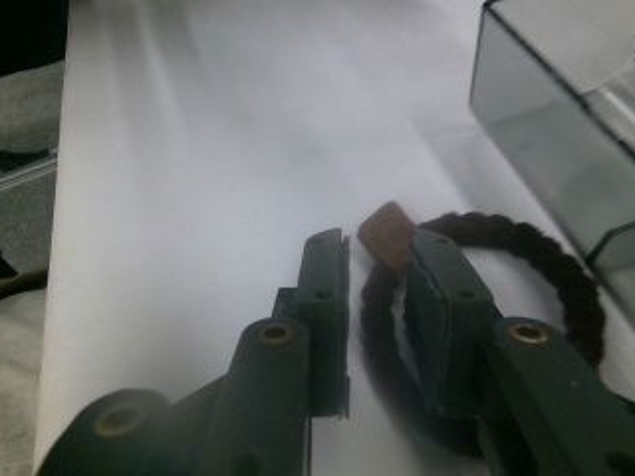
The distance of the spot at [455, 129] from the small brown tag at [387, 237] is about 0.052 m.
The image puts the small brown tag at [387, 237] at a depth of 0.117 m.
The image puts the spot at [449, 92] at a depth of 0.153 m.
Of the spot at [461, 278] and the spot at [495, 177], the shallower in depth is the spot at [461, 278].
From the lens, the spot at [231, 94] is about 0.175 m away.
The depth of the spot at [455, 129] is 0.143 m.
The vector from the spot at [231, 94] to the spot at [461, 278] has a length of 0.135 m.
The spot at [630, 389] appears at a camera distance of 0.094 m.
